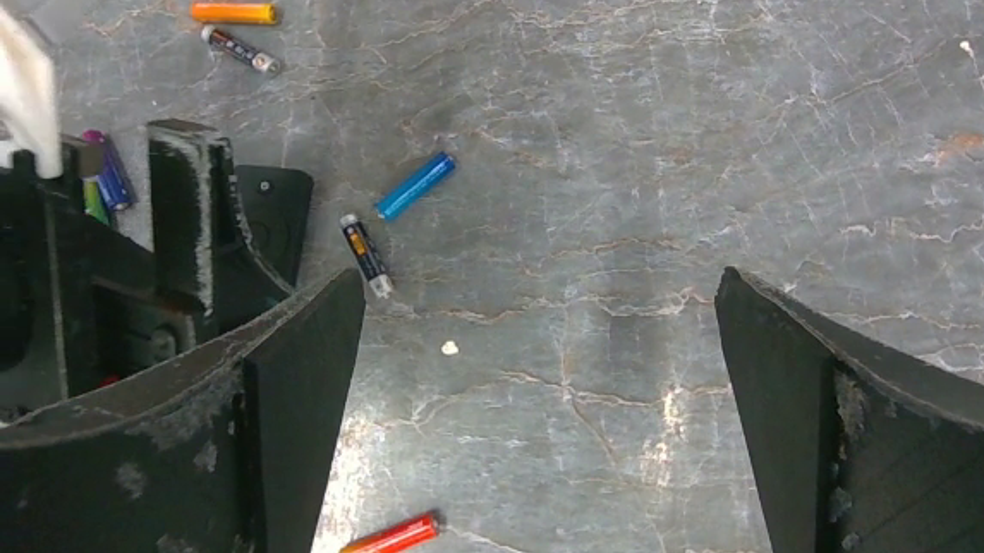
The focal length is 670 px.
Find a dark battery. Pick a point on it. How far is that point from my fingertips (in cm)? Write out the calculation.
Where the fingertips would meet: pixel (536, 286), depth ≈ 14.9 cm
Dark battery: pixel (364, 246), depth ≈ 31.0 cm
Ahead = object depth - fingertip depth = 31.0 - 14.9 = 16.1 cm
Right of the fingertips ≈ -8.2 cm
Down from the fingertips ≈ 0.2 cm
Total distance = √(ahead² + right² + down²) = √(16.1² + (-8.2)² + 0.2²) = 18.1 cm
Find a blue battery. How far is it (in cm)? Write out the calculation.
Position in the image: (440, 167)
Edges: (379, 216), (451, 157)
Span in the image = √((451 - 379)² + (216 - 157)²) = 93 px
Real span ≈ 4.3 cm
Depth = focal length · real span / span in the image = 670 · 4.3 / 93 = 31.0 cm
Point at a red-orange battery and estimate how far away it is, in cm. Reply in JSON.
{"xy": [368, 550], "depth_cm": 28.4}
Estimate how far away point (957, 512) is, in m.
0.07
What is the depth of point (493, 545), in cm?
28.9
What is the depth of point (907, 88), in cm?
32.3
